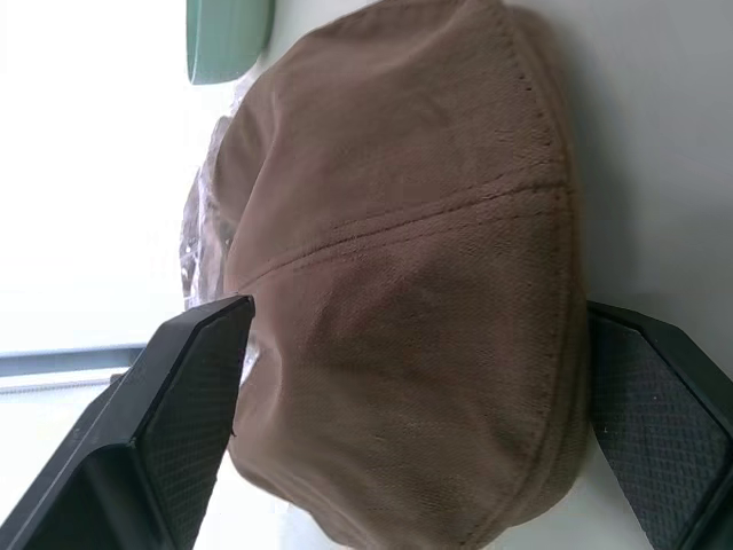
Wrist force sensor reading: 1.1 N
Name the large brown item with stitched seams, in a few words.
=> A brown cap or hat
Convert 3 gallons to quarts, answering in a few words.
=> 12 quarts
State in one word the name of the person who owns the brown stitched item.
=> Unknown
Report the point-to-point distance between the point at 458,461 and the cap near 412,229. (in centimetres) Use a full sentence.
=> The distance separating the point at 458,461 and the cap near 412,229 is roughly 4.9 cm.
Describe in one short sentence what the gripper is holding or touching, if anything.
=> The brown cap is between the gripper's two black fingers, and they seem to be touching it or very close to it.
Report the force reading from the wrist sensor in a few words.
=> 1.1 N
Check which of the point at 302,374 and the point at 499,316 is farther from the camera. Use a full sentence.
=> For the point at 302,374 versus the point at 499,316, the deeper object is the point at 302,374.
